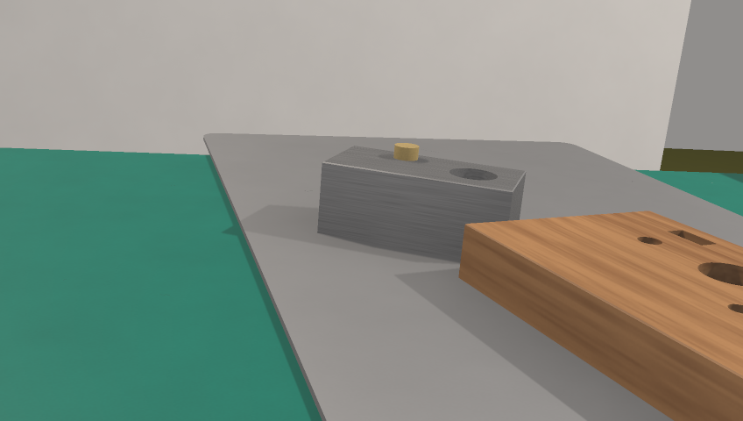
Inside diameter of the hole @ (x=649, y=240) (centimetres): 1.0
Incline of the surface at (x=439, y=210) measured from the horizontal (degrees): 90
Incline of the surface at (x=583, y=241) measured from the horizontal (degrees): 0
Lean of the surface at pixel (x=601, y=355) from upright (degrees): 0
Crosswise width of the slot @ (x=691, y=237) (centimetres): 0.9
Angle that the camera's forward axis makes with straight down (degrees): 74
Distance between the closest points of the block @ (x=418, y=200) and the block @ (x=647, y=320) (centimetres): 0.7
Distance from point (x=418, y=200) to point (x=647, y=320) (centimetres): 13.7
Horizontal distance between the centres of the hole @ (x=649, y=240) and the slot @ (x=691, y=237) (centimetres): 2.3
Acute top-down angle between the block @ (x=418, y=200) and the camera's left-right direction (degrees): 18
